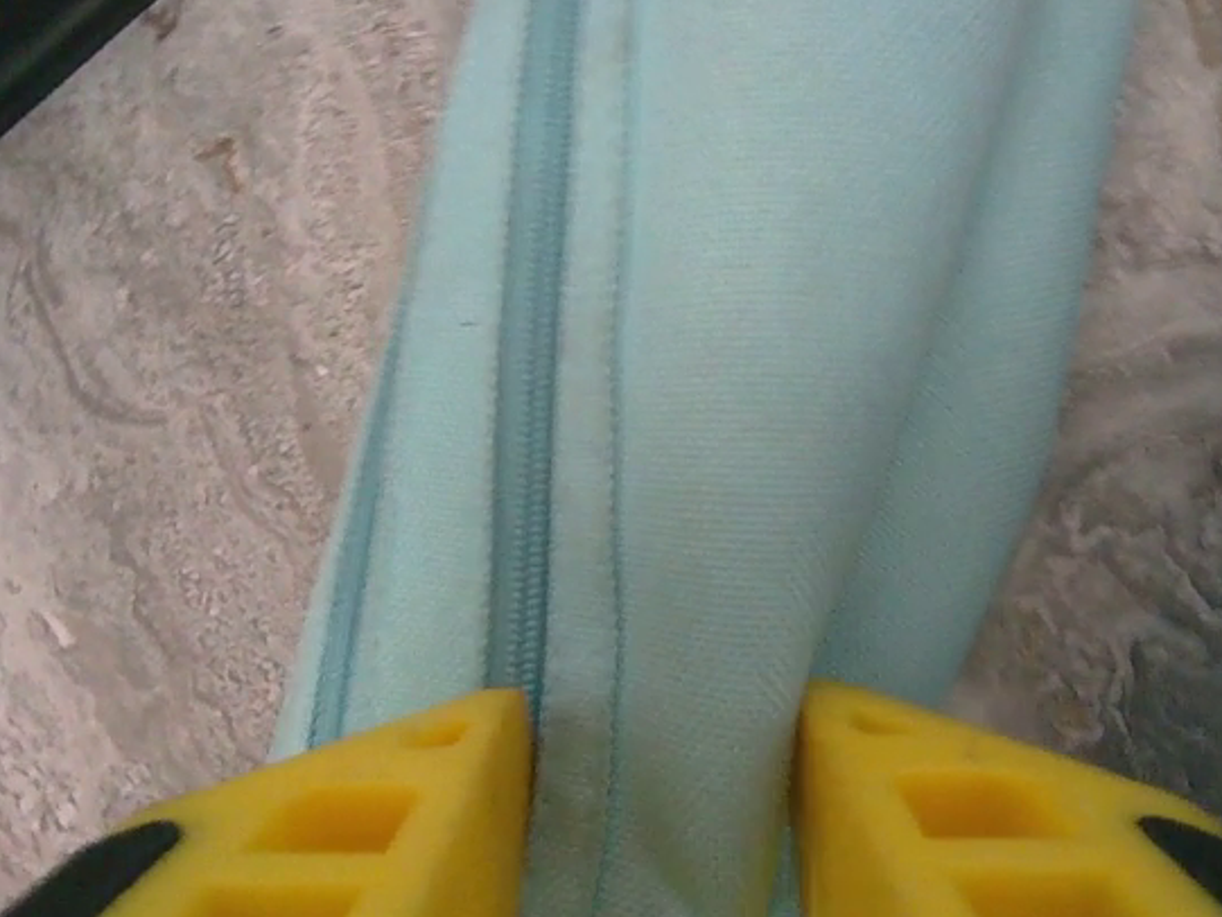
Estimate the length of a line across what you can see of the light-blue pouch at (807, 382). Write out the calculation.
Physical size ≈ 8.0 cm
Edge pixels: (409, 275), (1048, 447)
Apparent size = √((1048 - 409)² + (447 - 275)²) = 662 px
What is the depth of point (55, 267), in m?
0.17
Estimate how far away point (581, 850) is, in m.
0.09
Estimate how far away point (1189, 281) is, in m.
0.12
